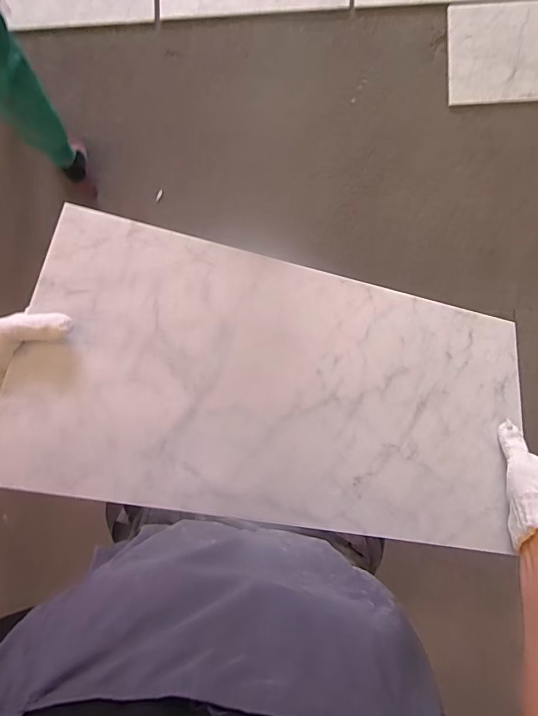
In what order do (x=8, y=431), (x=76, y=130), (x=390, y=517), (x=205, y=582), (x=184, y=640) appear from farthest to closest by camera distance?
1. (x=76, y=130)
2. (x=390, y=517)
3. (x=8, y=431)
4. (x=205, y=582)
5. (x=184, y=640)

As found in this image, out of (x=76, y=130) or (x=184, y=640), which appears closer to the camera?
(x=184, y=640)

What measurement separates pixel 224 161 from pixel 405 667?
134.4 cm

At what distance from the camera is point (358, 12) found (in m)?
1.323

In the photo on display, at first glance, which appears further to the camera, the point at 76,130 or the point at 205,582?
the point at 76,130

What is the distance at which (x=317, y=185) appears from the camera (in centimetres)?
130.1

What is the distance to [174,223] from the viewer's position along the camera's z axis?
135.3cm

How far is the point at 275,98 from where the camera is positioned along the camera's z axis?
4.154 ft

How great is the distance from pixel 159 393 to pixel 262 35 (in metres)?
1.362

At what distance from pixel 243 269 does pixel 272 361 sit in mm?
118

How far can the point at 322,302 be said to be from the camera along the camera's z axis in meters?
0.520

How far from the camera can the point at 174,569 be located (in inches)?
10.33

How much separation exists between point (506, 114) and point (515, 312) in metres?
0.645

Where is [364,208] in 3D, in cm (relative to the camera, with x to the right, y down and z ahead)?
(30.9, -48.5, 135.8)

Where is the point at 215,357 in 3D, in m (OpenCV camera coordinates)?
(-0.059, -0.001, 0.457)

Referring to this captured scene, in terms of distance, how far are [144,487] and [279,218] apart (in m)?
1.108

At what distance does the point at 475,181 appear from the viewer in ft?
4.423

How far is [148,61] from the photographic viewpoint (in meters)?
1.316

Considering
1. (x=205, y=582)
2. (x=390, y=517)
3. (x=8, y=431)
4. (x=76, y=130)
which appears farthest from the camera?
(x=76, y=130)

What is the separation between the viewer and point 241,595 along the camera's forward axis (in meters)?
0.249

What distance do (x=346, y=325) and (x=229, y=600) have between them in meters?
0.353

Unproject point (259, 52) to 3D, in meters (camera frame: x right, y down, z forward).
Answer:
(-0.030, -0.953, 1.289)
